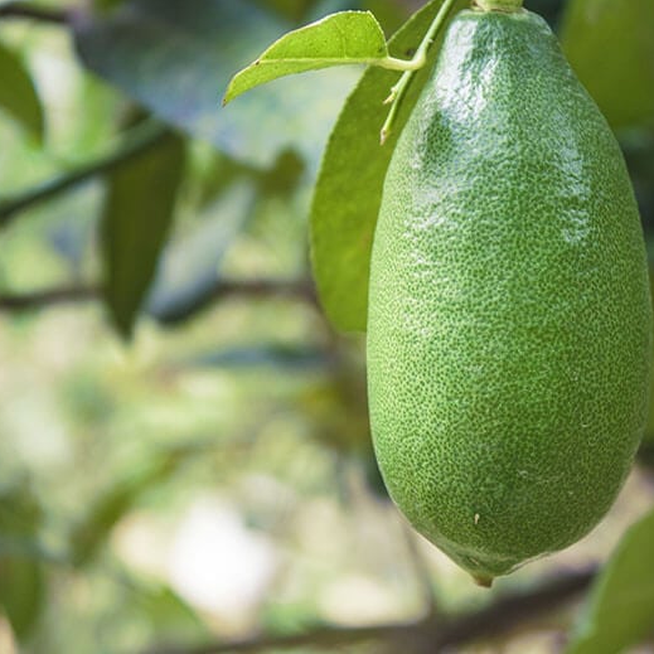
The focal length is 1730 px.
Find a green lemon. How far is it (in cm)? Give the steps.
Pixel: (504, 301)
Endpoints: (499, 573), (504, 14)
Size in the image = sqrt((504 - 499)^2 + (573 - 14)^2) = 559 px
Physical size ≈ 9.3 cm
Depth = focal length * physical size / size in the image = 1730 * 9.3 / 559 = 28.8 cm
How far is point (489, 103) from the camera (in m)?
0.294
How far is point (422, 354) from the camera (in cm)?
28.6
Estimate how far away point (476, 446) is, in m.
0.281
